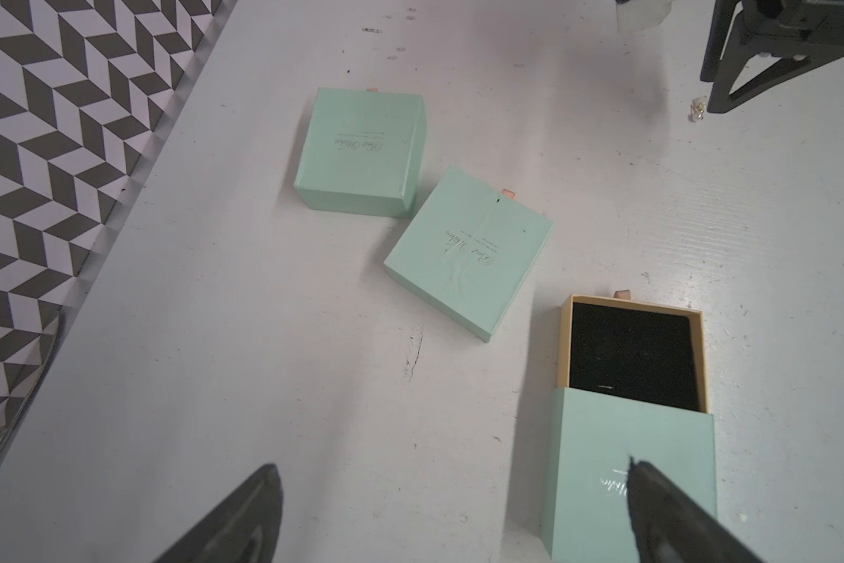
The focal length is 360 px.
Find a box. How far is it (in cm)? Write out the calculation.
Location: (359, 169)
Edge pixels: (355, 212), (366, 91)
Apparent size = √((366 − 355)² + (212 − 91)²) = 121 px
Real size ≈ 9.3 cm
Depth = focal length × real size ÷ apparent size = 360 × 9.3 ÷ 121 = 27.7 cm
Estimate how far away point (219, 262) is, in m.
0.30
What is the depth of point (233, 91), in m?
0.36
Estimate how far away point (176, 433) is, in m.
0.27
